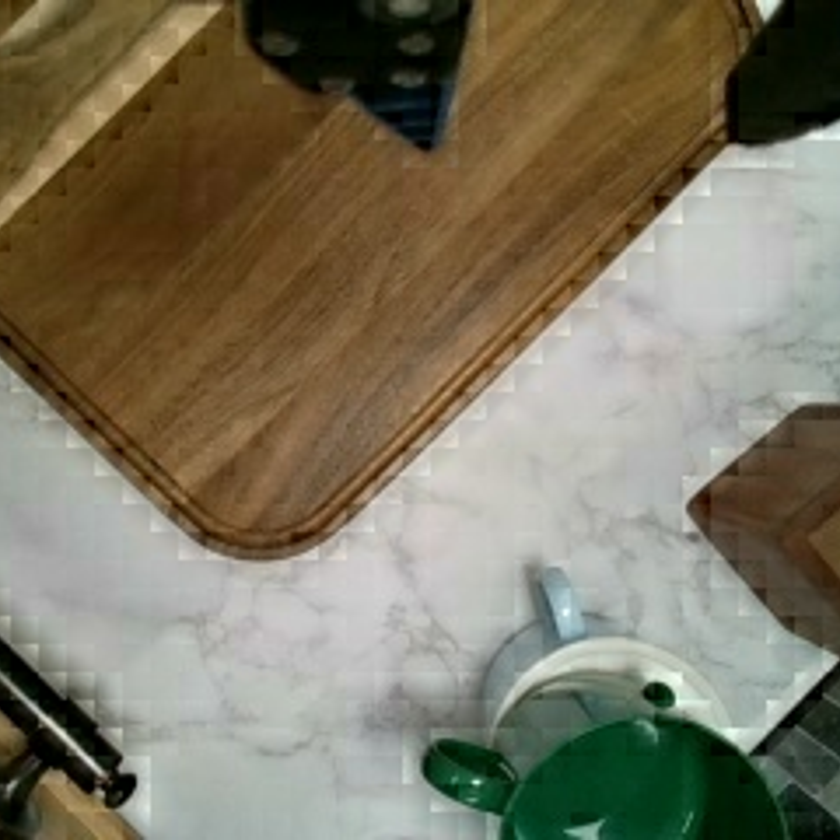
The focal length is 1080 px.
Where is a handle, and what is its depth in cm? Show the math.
Pixel: (467, 771)
Endpoints: (423, 759), (513, 789)
Size in pixels = √((513 − 423)² + (789 − 759)²) = 95 px
Actual size ≈ 3.6 cm
Depth = focal length × actual size / size in pixels = 1080 × 3.6 / 95 = 40.9 cm
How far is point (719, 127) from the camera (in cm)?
54.1
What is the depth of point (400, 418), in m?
0.54
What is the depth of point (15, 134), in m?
0.53
